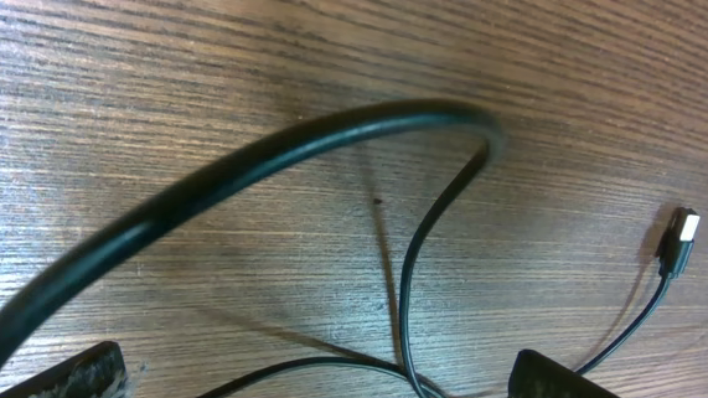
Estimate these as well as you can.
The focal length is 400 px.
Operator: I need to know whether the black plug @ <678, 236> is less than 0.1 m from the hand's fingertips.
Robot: no
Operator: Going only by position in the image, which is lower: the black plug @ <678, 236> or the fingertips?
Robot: the fingertips
